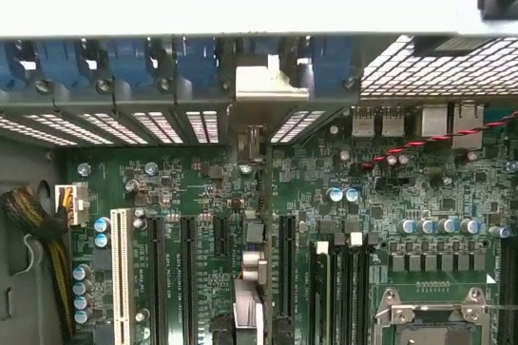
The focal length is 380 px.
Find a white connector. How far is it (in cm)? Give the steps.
Pixel: (79, 207)
Endpoints: (72, 183), (72, 224)
Apparent size = 224 - 183 = 41 px
Actual size ~ 2.3 cm
Depth = focal length * actual size / apparent size = 380 * 2.3 / 41 = 21.3 cm
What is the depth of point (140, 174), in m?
0.233
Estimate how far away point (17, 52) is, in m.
0.114
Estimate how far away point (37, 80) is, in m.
0.121
